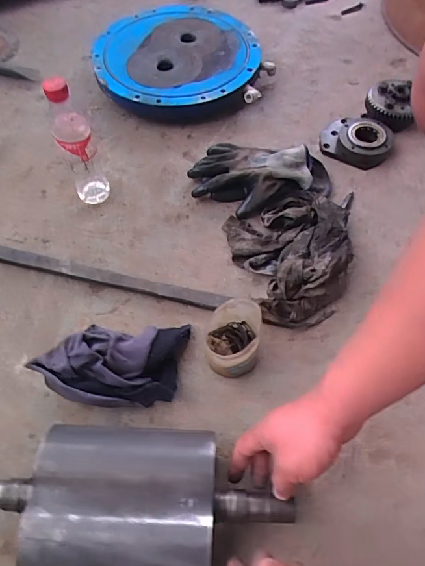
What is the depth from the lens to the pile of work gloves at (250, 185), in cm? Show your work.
Edge pixels: (188, 177), (331, 181)
Real span across the line of sight ~ 26.0 cm
Span in the image = sqrt((331 - 188)**2 + (181 - 177)**2) = 143 px
Focal length ~ 400 px
Depth = focal length * real span / span in the image = 400 * 26.0 / 143 = 72.7 cm
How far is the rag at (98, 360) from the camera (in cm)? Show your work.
Edge pixels: (25, 364), (178, 366)
Real span across the line of sight ~ 21.1 cm
Span in the image = sqrt((178 - 25)**2 + (366 - 364)**2) = 153 px
Depth = focal length * real span / span in the image = 400 * 21.1 / 153 = 55.2 cm
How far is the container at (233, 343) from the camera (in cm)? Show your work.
Edge pixels: (233, 298), (233, 378)
Real span across the line of sight ~ 10.9 cm
Span in the image = 378 - 298 = 80 px
Depth = focal length * real span / span in the image = 400 * 10.9 / 80 = 54.5 cm
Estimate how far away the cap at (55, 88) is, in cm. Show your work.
Edge pixels: (42, 89), (69, 89)
Real span across the line of sight ~ 3.7 cm
Span in the image = 69 - 42 = 27 px
Depth = focal length * real span / span in the image = 400 * 3.7 / 27 = 54.8 cm
